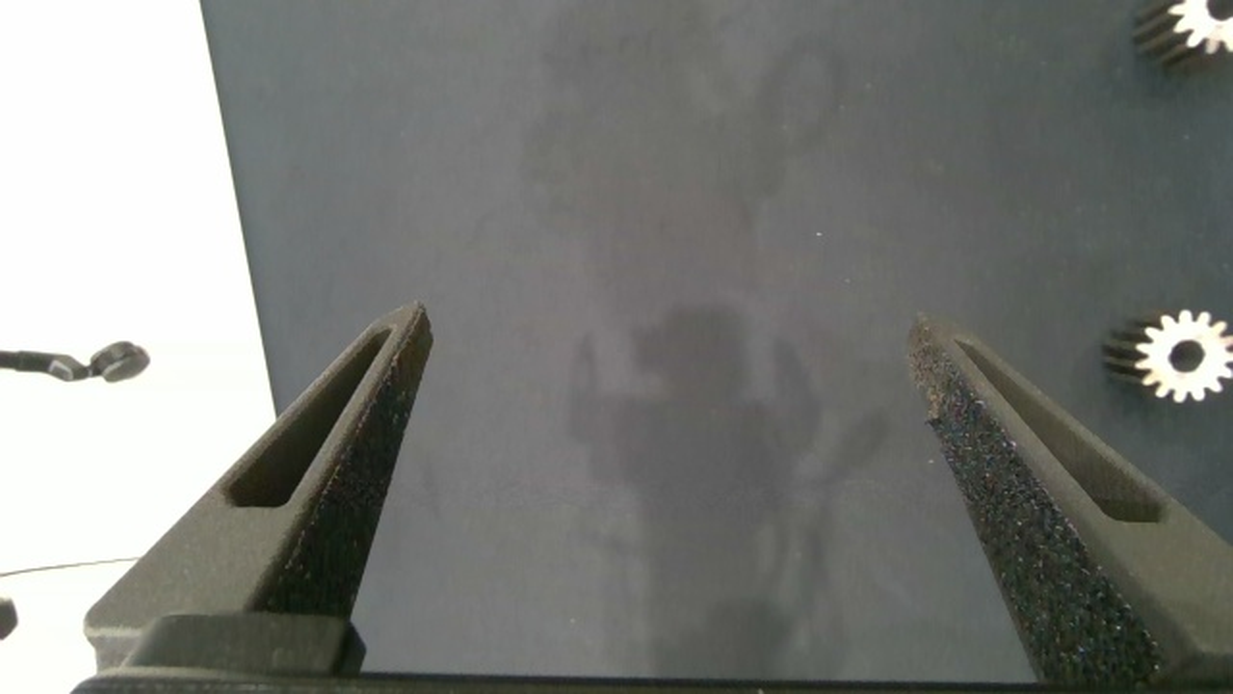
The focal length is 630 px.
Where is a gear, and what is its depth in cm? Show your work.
Position in the image: (1170, 353)
Endpoints: (1168, 315), (1168, 396)
Size in pixels = 396 − 315 = 81 px
Real size ≈ 3.8 cm
Depth = focal length × real size / size in pixels = 630 × 3.8 / 81 = 29.6 cm
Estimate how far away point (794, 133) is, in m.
0.324
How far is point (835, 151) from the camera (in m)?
0.322
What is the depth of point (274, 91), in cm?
35.5
